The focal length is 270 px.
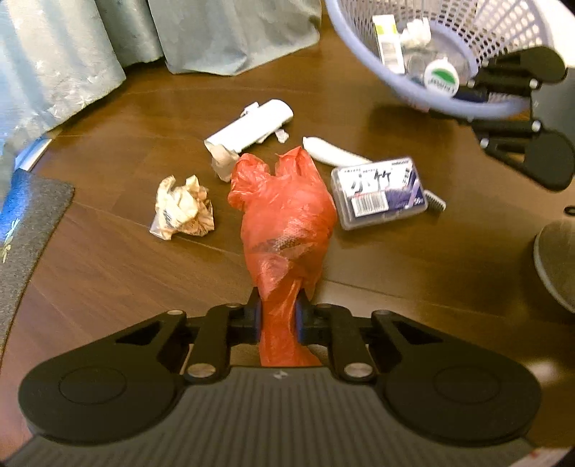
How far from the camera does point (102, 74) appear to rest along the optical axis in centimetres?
40.9

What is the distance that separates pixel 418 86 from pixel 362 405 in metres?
0.217

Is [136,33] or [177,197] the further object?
[136,33]

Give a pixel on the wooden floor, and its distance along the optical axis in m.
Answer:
(108,269), 0.251 m

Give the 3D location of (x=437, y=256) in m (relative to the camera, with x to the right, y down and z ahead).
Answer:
(0.150, 0.026, 0.225)

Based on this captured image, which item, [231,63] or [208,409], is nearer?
[208,409]

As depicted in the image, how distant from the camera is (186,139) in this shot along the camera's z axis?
1.143 ft

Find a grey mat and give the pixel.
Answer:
(29, 223)

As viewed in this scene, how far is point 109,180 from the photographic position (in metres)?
0.328

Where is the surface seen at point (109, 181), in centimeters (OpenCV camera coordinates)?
(-25.0, -6.9, 32.6)

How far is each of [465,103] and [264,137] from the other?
0.746 feet

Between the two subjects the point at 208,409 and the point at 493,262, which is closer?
the point at 208,409

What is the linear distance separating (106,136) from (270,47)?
366mm

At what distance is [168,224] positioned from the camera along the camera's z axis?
0.757 feet

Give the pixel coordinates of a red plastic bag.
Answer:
(288, 216)

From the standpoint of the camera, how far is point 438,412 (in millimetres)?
40

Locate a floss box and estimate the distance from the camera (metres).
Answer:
[379, 192], 0.223 metres

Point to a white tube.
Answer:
[252, 126]

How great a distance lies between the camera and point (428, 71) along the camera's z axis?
6.59 inches

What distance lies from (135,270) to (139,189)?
0.115m

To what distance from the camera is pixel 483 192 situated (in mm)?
257

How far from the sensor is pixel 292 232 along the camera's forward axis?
13.0cm
